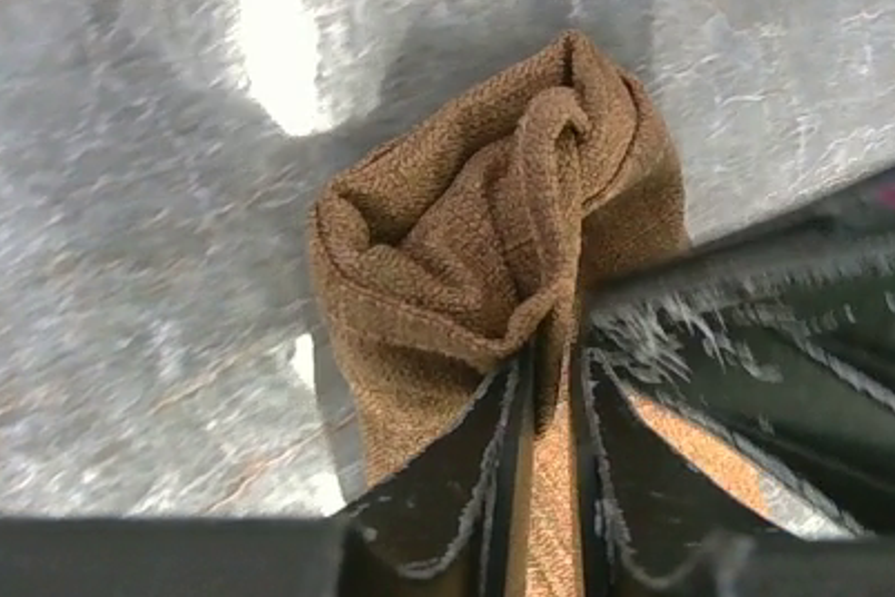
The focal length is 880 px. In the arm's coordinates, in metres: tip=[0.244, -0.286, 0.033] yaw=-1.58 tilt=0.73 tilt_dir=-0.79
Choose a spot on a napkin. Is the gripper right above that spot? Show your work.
Napkin: pixel (468, 228)
Going straight down, the gripper lands at: (548, 371)
Gap right in the image ≈ -0.008 m
Gap up in the image ≈ 0.024 m
Image right, in the arm's axes = (cos(yaw), sin(yaw)) = (cos(-1.58), sin(-1.58)) = (-0.009, -1.000)
Image up, in the arm's axes = (-sin(yaw), cos(yaw)) = (1.000, -0.009)
Move = gap right × image right + gap up × image up = -0.008 × (-0.009, -1.000) + 0.024 × (1.000, -0.009) = (0.024, 0.008) m
New position = tip + move = (0.244, -0.286) + (0.024, 0.008) = (0.268, -0.278) m
Length of the move = √(0.024² + 0.008²) = 0.025 m
Lined up (within 0.02 m)? 0.025 ≥ 0.02, so no
